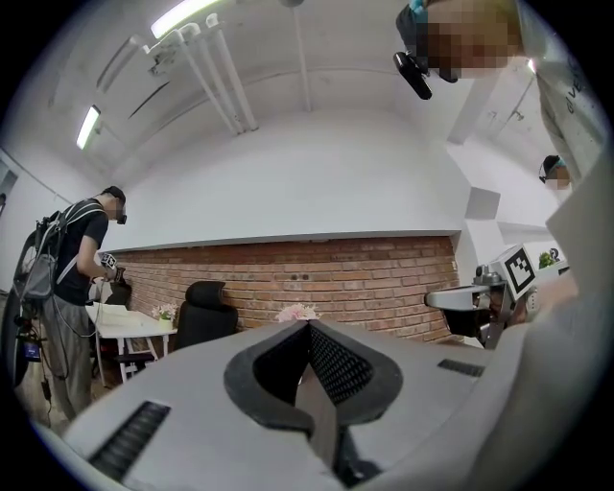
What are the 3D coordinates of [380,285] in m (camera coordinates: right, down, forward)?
(0.436, 0.248, 0.809)

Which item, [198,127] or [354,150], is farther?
[198,127]

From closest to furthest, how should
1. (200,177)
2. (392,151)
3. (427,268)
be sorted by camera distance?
(427,268) < (392,151) < (200,177)

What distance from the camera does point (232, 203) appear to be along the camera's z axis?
39.34 inches

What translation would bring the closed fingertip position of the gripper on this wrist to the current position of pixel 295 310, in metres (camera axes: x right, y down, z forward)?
(-0.051, 0.174, 0.364)

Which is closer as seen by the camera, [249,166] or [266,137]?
[249,166]

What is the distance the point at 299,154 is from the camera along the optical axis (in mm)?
1092

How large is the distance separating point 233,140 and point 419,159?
193.3 centimetres

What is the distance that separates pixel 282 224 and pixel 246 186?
50.0cm

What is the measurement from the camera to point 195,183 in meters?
1.187

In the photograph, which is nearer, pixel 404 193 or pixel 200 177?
pixel 404 193

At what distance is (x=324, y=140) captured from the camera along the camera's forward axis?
1129mm

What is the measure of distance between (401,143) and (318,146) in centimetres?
77.2

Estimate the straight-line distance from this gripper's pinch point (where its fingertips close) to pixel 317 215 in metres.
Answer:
0.795

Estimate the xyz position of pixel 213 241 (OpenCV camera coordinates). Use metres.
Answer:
(-0.683, -0.024, 0.931)

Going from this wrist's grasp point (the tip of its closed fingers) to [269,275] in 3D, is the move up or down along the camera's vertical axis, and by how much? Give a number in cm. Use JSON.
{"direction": "down", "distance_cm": 15.1}

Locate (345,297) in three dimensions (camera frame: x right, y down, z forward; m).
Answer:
(0.220, 0.316, 0.812)

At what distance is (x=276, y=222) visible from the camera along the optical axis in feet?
2.918

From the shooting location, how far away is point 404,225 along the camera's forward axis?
2.546 ft

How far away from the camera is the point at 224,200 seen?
1026 mm

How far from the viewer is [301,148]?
1122mm

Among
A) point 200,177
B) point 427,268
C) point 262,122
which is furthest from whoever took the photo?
point 262,122

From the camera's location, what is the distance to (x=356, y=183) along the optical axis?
3.012ft

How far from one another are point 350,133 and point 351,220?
0.956 m

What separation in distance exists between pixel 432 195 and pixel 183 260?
2.073m

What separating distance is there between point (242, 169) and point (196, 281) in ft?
3.363

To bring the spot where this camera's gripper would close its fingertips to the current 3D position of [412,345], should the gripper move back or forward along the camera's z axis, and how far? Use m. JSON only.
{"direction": "back", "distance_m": 0.056}
